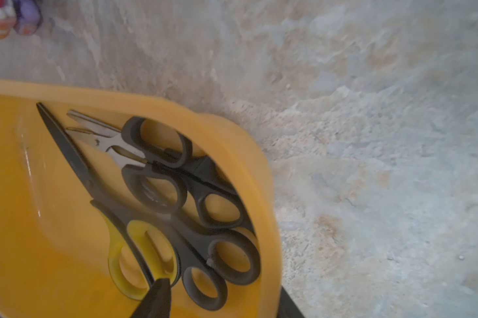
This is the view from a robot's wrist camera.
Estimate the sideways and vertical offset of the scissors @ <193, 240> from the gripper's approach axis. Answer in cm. Left: 1.6 centimeters, then down: 2.4 centimeters.
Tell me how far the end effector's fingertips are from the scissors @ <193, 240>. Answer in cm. 5.7 centimeters.
